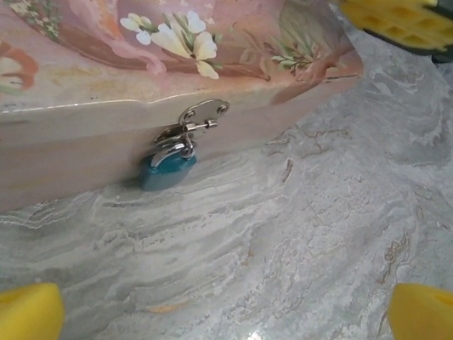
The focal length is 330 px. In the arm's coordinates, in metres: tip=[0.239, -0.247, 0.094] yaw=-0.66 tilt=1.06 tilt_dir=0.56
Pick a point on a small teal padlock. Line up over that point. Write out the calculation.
Small teal padlock: pixel (163, 170)
Spot straight below the gripper: (134, 326)
Error right in the picture ≈ -0.006 m, after correcting for the viewing angle (in raw pixels, the point is right of the landing spot)
Error up in the picture ≈ 0.064 m
Picture right, in the arm's axes = (cos(yaw), sin(yaw)) = (cos(-0.66), sin(-0.66)) = (0.790, -0.613)
Picture up, in the arm's axes = (-sin(yaw), cos(yaw)) = (0.613, 0.790)
Move = error right × picture right + error up × picture up = -0.006 × (0.790, -0.613) + 0.064 × (0.613, 0.790) = (0.034, 0.054) m
New position = tip + move = (0.239, -0.247) + (0.034, 0.054) = (0.273, -0.193) m
Distance to move = √(0.034² + 0.054²) = 0.064 m
Lined up to begin with (within 0.02 m)? 0.064 ≥ 0.02, so no
